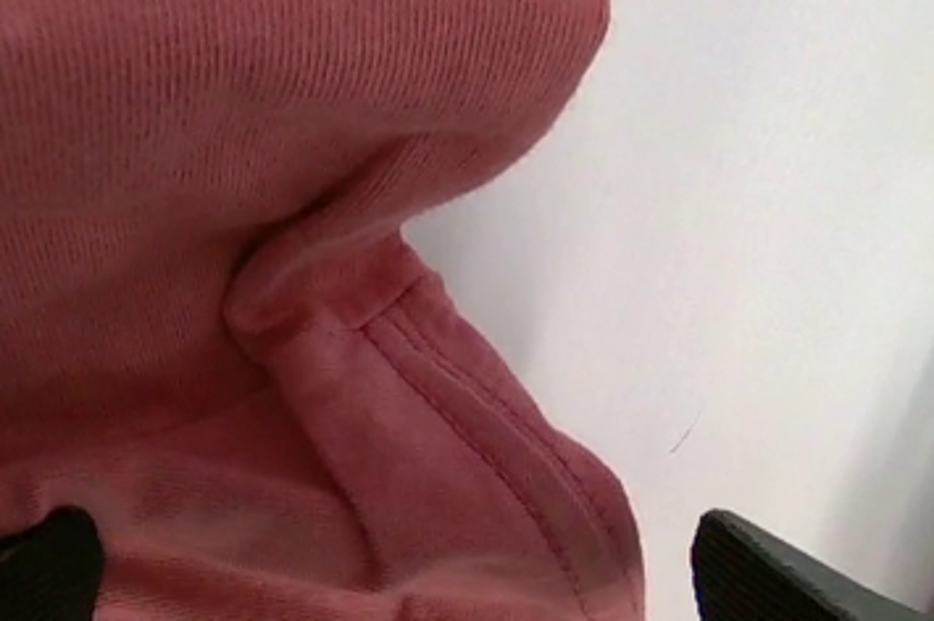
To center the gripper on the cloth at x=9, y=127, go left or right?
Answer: Left
